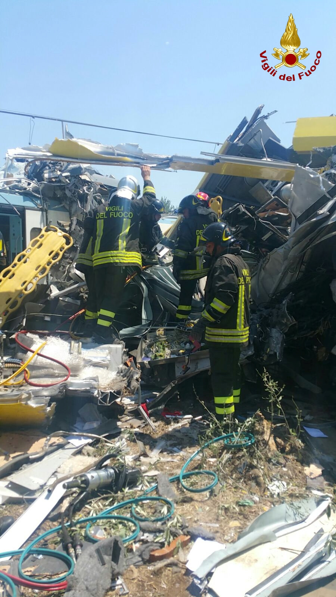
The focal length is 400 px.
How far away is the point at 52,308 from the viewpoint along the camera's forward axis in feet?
16.9

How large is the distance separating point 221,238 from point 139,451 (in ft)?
6.91

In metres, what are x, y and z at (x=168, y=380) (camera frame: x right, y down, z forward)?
(0.01, 0.93, 4.46)

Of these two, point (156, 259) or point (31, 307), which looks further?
point (156, 259)

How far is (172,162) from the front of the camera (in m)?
5.18

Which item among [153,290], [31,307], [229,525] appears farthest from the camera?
[153,290]

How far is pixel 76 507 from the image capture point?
2.59 m

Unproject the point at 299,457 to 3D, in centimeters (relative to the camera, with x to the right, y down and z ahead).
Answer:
(111, 134, 334)

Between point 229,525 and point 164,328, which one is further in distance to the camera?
point 164,328

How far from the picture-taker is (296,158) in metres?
6.95

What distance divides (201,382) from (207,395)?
0.17 meters

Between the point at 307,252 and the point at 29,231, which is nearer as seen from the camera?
the point at 307,252

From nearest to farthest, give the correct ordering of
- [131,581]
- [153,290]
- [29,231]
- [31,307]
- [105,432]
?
1. [131,581]
2. [105,432]
3. [31,307]
4. [153,290]
5. [29,231]

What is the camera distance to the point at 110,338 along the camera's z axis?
4.54 metres

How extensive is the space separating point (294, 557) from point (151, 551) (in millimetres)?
819

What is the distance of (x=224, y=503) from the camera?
273cm

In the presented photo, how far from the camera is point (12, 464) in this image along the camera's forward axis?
301cm

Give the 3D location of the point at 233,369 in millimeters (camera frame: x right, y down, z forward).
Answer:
(640, 691, 3852)

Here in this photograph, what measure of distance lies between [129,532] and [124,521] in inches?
3.9

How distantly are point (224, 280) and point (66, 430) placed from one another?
2.03 metres

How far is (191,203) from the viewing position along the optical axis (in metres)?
5.41

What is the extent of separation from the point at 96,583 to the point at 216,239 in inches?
115

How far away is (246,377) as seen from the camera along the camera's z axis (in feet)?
15.1
